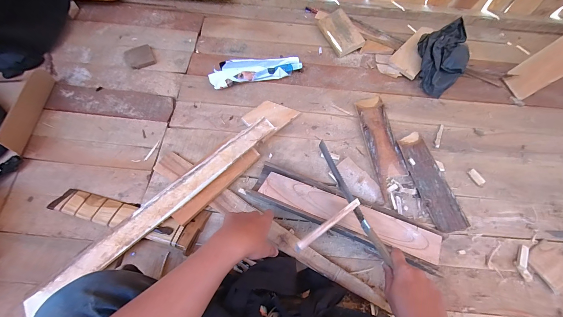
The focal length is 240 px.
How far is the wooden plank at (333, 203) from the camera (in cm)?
51.1
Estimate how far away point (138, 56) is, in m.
0.728
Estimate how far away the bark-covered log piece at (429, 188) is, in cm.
59.1
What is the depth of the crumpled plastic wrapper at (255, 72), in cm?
71.2
